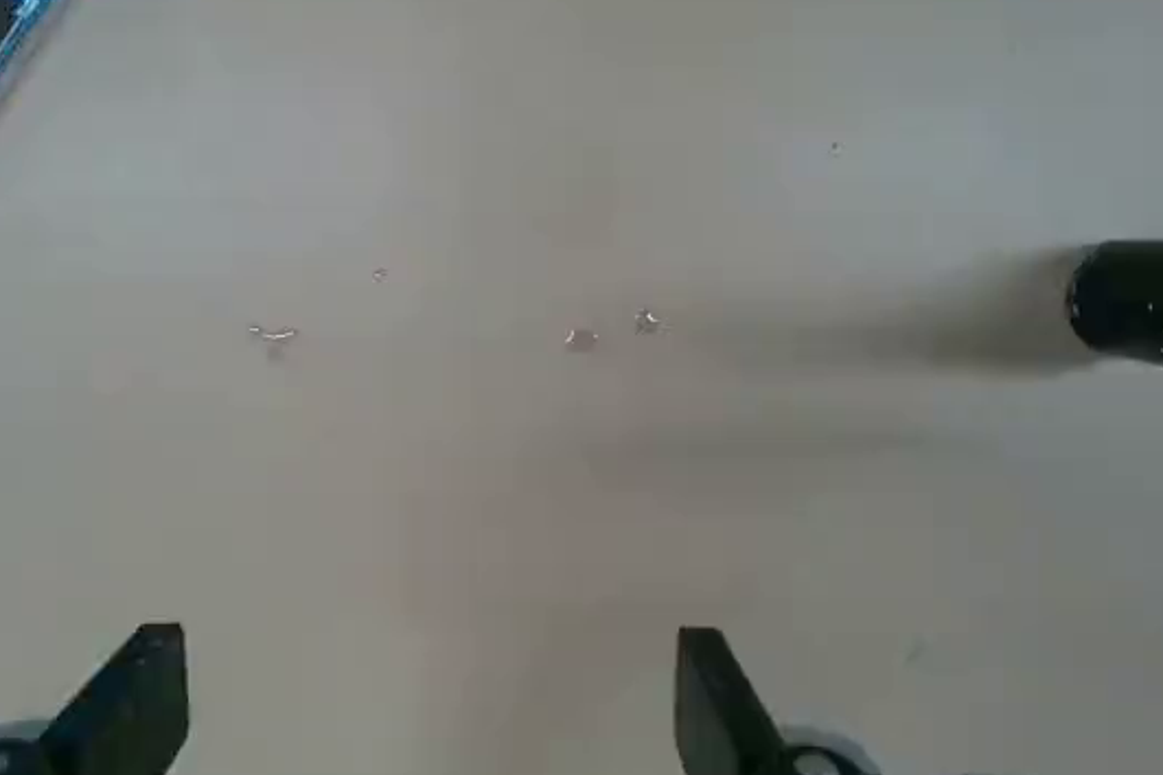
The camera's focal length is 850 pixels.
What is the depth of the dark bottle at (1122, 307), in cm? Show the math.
Real size: about 8.1 cm
Opposite edges: (1122, 241), (1122, 355)
Apparent size = 355 - 241 = 114 px
Depth = focal length * real size / apparent size = 850 * 8.1 / 114 = 60.4 cm
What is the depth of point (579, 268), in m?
0.620
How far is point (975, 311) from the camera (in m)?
0.625
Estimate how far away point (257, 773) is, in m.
0.685
